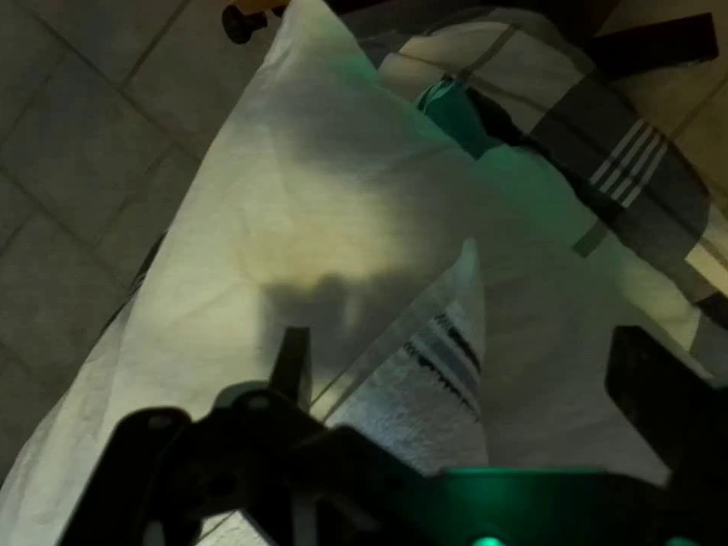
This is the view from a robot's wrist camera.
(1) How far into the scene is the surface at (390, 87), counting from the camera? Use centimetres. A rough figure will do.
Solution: The camera is 50 cm from the surface at (390, 87).
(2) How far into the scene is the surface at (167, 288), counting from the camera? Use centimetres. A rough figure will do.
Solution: The camera is 22 cm from the surface at (167, 288).
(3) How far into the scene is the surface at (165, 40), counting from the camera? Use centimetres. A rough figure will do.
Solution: The camera is 118 cm from the surface at (165, 40).
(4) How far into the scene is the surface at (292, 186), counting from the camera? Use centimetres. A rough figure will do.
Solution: The camera is 22 cm from the surface at (292, 186).
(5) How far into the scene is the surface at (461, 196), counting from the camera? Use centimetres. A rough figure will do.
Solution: The camera is 22 cm from the surface at (461, 196).
